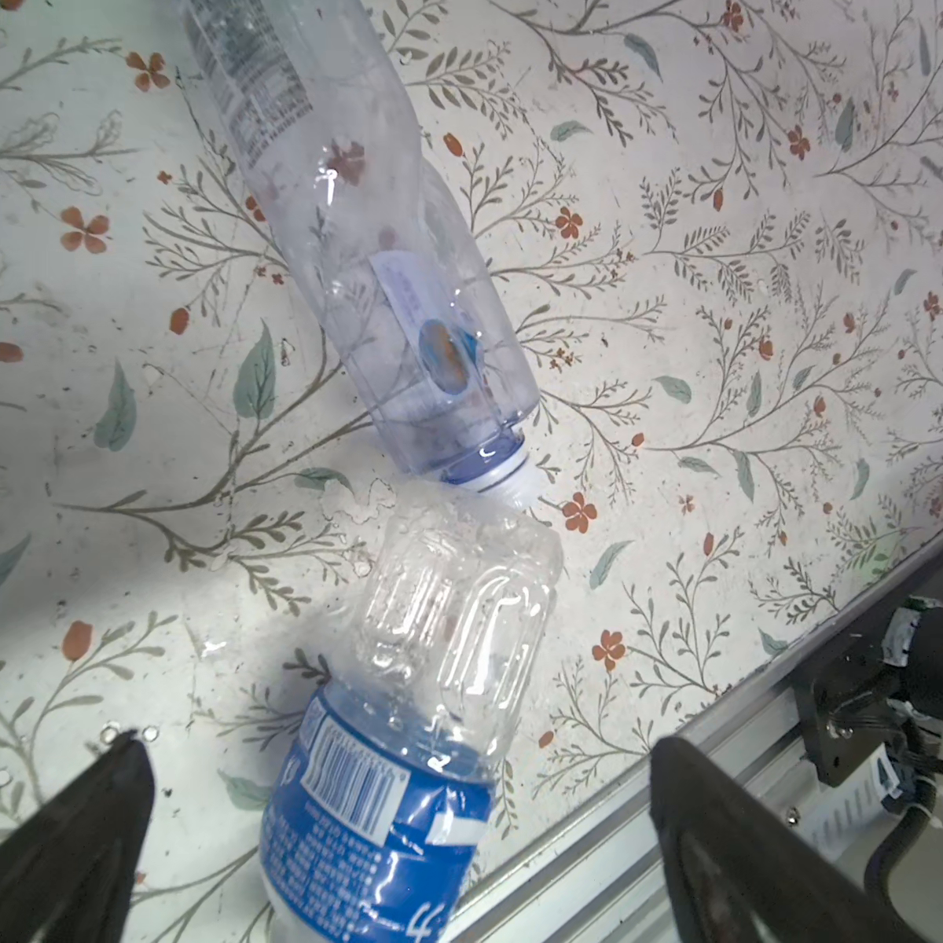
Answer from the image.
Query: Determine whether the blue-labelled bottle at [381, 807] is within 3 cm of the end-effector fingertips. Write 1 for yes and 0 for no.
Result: 0
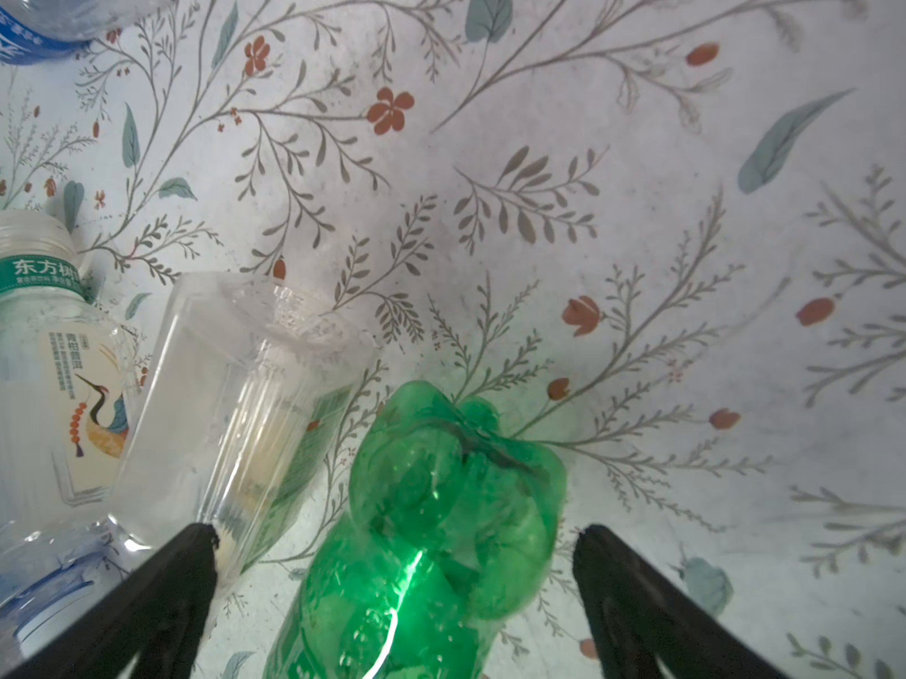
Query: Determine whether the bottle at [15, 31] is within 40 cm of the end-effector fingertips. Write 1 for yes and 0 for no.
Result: 1
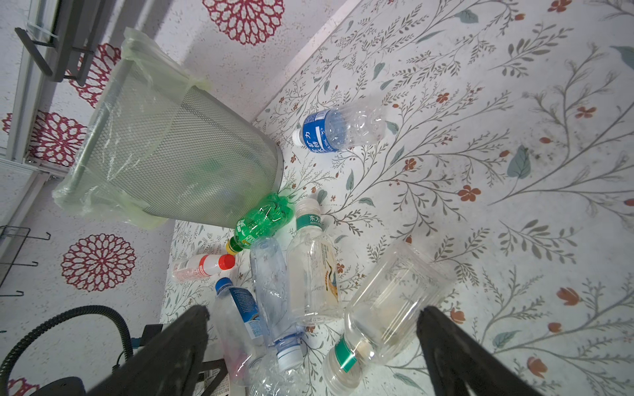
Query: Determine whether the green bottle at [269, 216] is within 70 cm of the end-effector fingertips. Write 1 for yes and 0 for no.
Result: 1
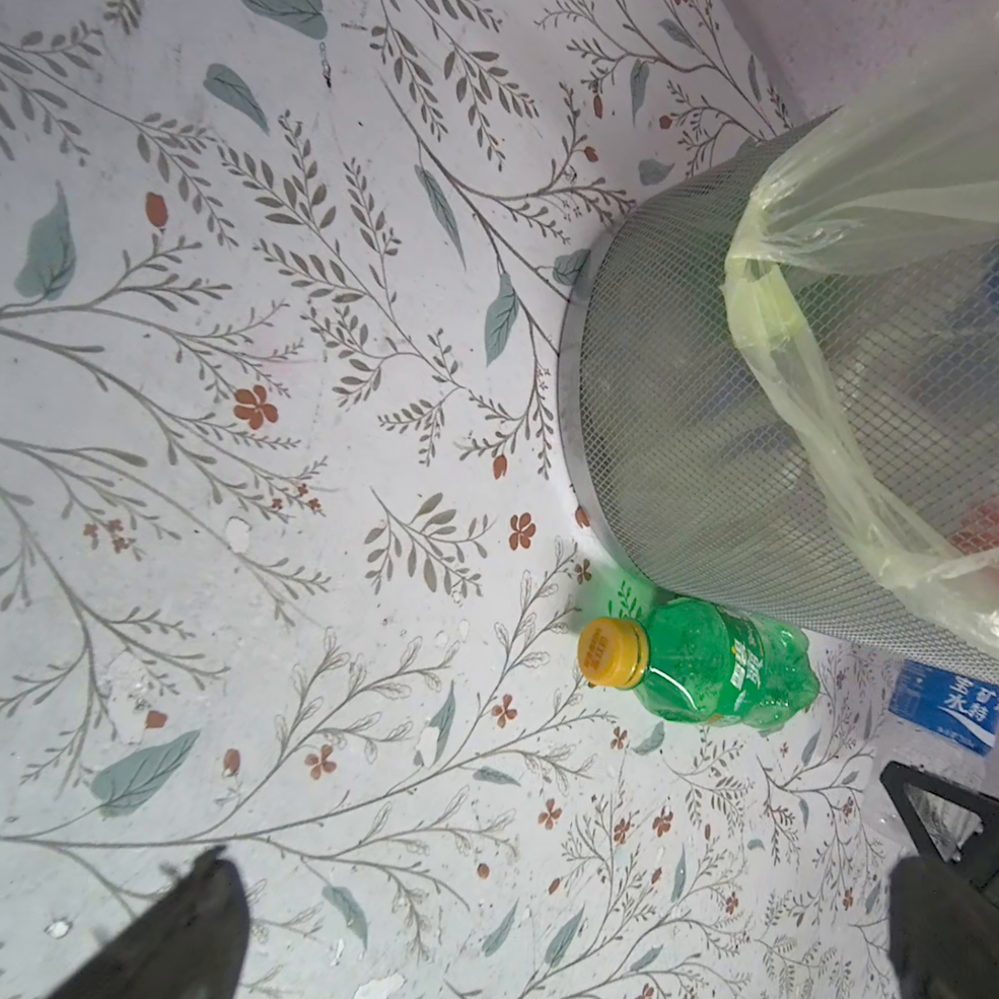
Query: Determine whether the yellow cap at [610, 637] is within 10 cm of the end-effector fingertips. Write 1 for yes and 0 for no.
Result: 0
